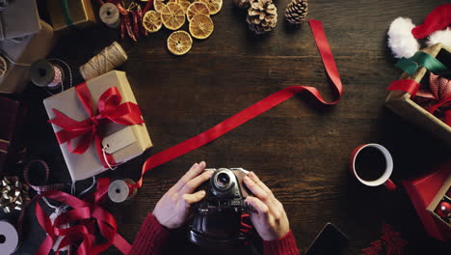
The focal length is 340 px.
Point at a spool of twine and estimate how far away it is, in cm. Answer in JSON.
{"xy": [104, 61], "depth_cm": 74.1}
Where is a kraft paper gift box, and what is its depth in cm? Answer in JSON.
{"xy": [110, 129], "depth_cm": 71.0}
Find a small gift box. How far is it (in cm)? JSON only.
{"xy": [97, 125], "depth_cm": 69.9}
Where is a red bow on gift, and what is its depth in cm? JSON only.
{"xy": [95, 120], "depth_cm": 69.4}
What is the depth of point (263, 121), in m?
0.79
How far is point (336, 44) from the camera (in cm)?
79.8
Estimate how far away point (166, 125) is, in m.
0.79
